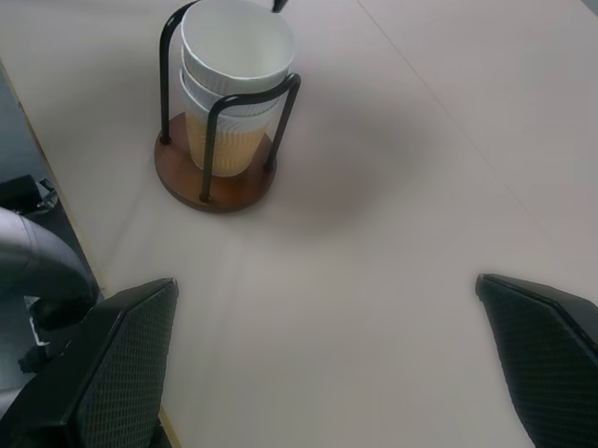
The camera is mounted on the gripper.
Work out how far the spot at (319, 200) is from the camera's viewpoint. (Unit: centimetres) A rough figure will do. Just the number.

40

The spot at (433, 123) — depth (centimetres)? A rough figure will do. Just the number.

48

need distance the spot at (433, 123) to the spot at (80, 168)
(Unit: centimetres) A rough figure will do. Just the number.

36

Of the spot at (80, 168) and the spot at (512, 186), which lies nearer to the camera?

spot at (80, 168)

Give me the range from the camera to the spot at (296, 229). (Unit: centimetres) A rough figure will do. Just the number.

38

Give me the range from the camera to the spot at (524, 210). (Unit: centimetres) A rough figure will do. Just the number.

47

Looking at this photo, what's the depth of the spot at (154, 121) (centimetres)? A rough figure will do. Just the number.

38

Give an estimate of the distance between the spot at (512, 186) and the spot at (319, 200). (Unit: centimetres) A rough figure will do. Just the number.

23

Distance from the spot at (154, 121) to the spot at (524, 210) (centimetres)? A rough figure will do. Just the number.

38

